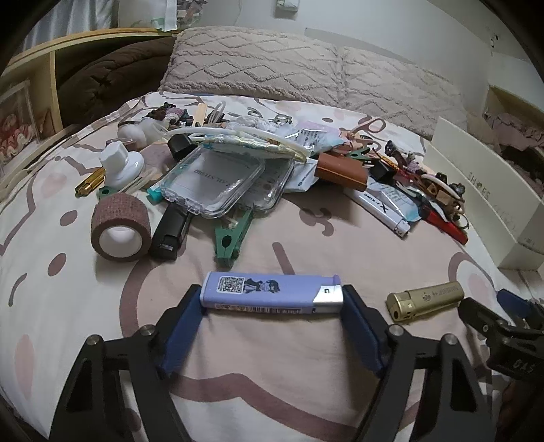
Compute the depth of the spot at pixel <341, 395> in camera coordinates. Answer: approximately 74 millimetres
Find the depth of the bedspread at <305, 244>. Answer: approximately 145 millimetres
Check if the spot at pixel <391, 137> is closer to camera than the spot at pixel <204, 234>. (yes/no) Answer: no
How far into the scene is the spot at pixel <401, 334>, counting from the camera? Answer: approximately 65 millimetres
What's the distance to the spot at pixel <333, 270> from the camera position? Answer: approximately 131 millimetres
